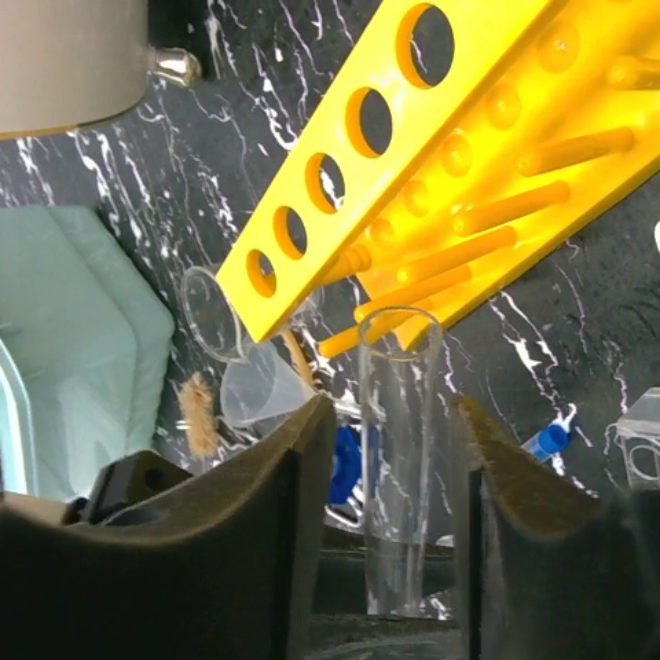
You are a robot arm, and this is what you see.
- Want the yellow holed rack seen at 590,83 farther from the image centre? Push it from which side, right or left?
A. left
B. right
- A
- Which direction of camera yaw, left or right, would bring the yellow holed rack seen at 590,83 closer to the middle of the image?
A. left
B. right
- B
- Which way must the camera pan, right or left, for the teal bin seen at 47,319 to leave the frame without ever passing the middle?
A. left
B. right
- B
